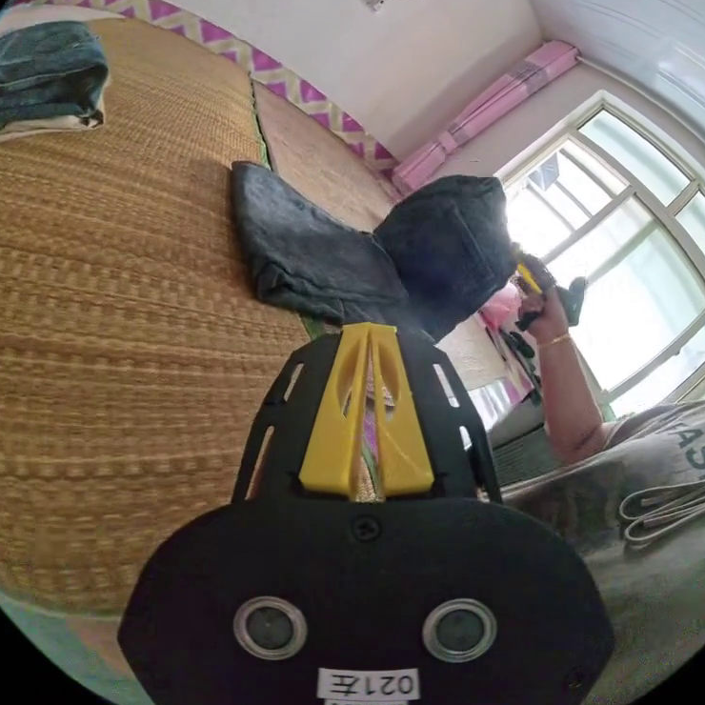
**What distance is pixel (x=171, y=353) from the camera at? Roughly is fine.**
24 cm

